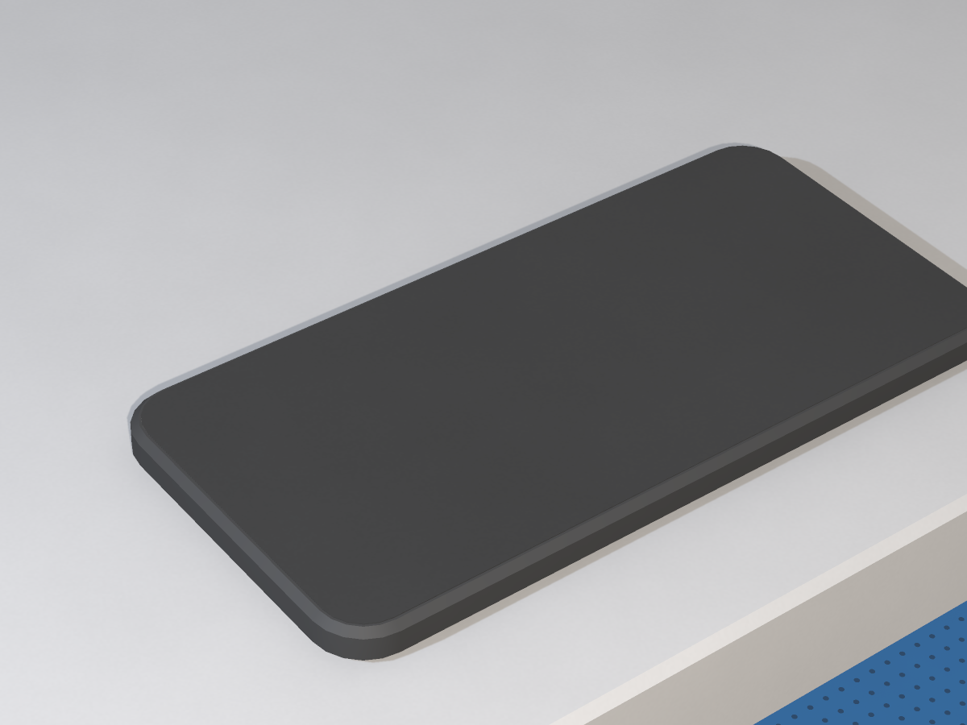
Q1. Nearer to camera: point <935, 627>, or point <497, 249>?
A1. Point <497, 249>

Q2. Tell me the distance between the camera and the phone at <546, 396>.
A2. 49.2cm

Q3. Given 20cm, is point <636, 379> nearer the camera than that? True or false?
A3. False

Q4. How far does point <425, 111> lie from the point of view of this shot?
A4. 57.8cm

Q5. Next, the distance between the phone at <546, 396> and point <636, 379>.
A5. 1.8cm

